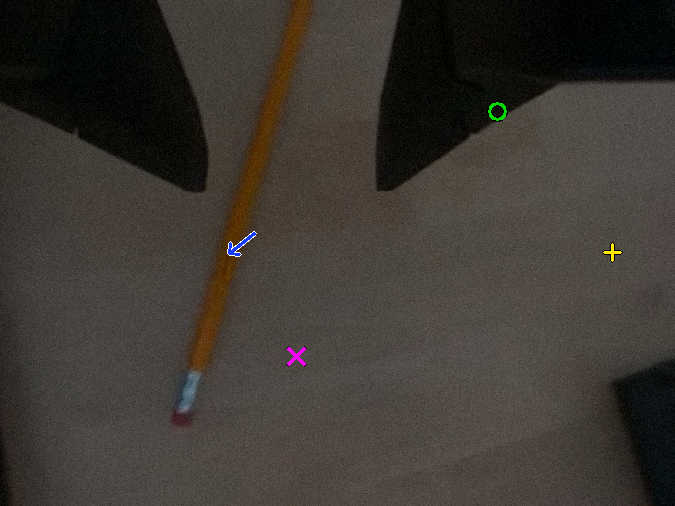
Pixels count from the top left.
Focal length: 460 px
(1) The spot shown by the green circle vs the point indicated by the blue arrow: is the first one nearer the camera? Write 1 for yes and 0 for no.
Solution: 1
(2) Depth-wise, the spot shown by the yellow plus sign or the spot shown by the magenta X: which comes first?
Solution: The spot shown by the magenta X
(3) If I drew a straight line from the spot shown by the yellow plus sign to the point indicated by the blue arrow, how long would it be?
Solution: About 16.7 centimetres
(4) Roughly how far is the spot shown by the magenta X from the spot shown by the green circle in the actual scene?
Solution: About 13.1 centimetres
